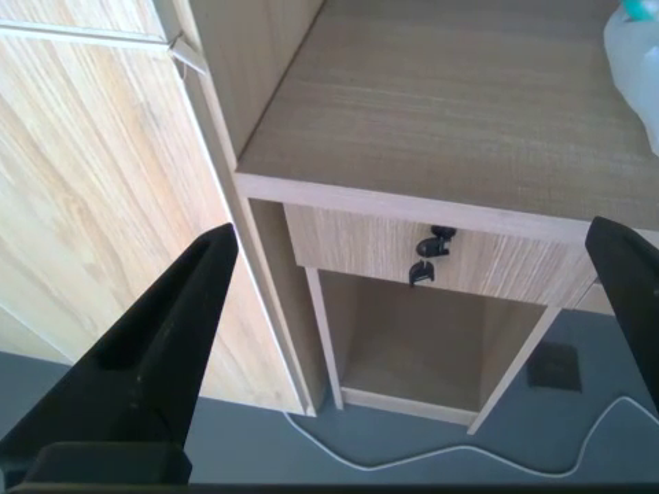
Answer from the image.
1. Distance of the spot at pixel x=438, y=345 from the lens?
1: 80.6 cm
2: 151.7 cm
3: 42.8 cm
1
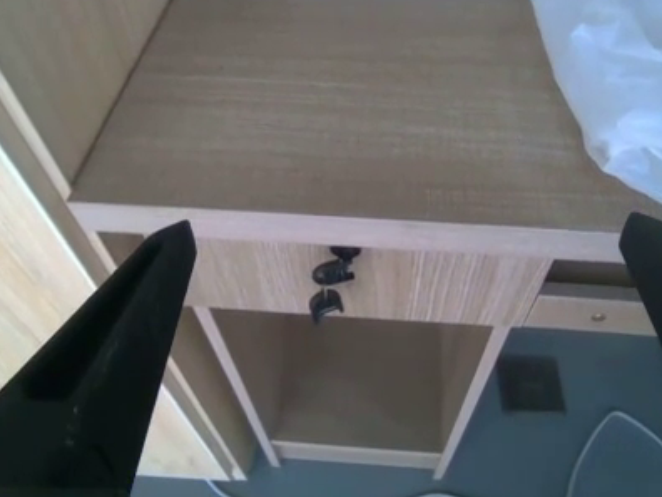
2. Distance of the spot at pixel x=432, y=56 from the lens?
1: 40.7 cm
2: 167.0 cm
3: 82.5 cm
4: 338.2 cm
1
